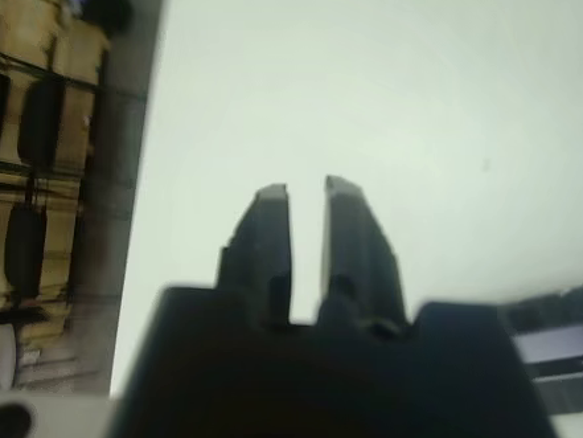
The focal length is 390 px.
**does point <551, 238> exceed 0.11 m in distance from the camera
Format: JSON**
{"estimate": true}

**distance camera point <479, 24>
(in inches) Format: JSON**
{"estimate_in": 9}

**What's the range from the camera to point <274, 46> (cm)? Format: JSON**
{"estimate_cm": 36}

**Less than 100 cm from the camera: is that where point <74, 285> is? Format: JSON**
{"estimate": false}

